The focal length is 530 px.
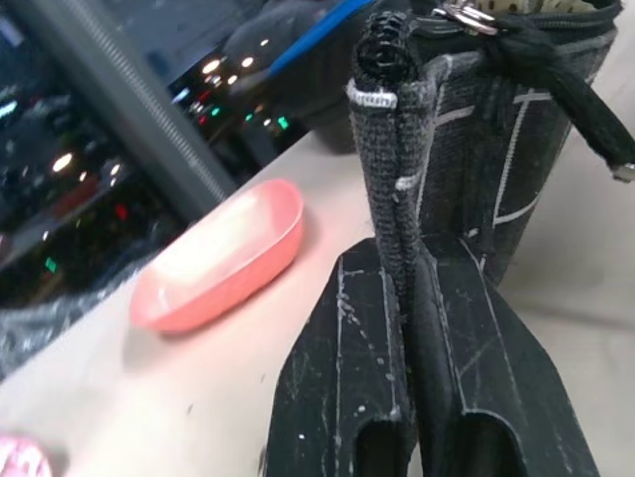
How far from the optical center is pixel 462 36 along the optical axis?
3.62 inches

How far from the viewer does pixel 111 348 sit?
45.6cm

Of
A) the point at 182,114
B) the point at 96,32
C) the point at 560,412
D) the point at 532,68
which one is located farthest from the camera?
the point at 182,114

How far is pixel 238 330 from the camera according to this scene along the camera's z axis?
347 millimetres

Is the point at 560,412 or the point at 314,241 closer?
the point at 560,412

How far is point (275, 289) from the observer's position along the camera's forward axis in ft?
1.193

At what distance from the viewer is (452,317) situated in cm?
6.7

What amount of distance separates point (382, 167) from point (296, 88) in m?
0.445

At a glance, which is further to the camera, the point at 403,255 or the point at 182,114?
the point at 182,114

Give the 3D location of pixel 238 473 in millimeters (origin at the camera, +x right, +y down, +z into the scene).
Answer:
(-34, 102, 233)

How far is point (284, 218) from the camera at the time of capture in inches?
17.04

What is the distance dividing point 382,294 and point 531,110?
2.30 inches

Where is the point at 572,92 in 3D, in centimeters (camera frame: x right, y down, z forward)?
(4.8, -2.7, 9.5)

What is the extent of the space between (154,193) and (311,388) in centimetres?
83.9

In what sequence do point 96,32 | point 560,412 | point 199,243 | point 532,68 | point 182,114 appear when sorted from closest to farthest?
point 560,412 → point 532,68 → point 199,243 → point 96,32 → point 182,114

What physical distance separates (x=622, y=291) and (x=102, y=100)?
673 mm

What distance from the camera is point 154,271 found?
43.6 cm

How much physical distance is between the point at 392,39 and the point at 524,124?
0.161 feet

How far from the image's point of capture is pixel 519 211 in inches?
4.92

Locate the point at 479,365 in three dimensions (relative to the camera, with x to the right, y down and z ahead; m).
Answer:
(0.019, 0.015, 0.061)

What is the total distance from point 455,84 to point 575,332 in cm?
13.0

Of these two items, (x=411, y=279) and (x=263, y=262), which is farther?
(x=263, y=262)

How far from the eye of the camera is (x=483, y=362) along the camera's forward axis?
6.1 cm
